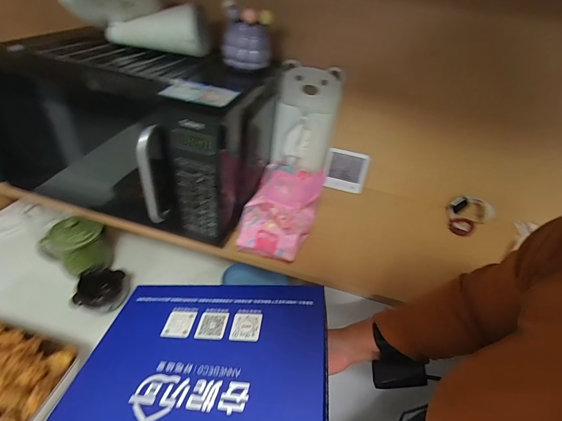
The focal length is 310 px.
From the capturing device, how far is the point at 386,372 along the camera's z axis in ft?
1.424

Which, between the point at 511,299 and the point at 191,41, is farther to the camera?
the point at 191,41

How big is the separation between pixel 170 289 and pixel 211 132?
0.727 feet

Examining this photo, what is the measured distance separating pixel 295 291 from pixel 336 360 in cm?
18.3

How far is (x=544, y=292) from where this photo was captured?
0.227 metres

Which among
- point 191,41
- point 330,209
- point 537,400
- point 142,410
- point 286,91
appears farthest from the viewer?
point 330,209

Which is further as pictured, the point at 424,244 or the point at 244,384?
the point at 424,244

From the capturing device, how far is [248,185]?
2.109ft

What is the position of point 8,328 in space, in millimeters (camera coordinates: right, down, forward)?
(-464, 201, 528)

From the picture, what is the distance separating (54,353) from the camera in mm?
521

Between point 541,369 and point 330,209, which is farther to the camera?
point 330,209

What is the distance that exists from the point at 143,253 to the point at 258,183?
0.327 m

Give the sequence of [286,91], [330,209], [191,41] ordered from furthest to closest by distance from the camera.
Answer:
[330,209]
[286,91]
[191,41]

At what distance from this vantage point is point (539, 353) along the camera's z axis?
21.0 centimetres

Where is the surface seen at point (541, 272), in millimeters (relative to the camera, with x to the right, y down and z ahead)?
(200, 47, 237)

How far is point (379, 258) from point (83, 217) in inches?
28.31

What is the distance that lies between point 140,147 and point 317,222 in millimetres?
512

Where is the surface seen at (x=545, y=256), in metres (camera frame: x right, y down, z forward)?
(0.204, 0.036, 0.239)

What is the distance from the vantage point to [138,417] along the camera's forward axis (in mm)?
289

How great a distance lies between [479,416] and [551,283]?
4.44 inches

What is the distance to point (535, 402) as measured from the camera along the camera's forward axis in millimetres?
200

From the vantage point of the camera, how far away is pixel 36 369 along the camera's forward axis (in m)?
0.487

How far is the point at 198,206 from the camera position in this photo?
506mm
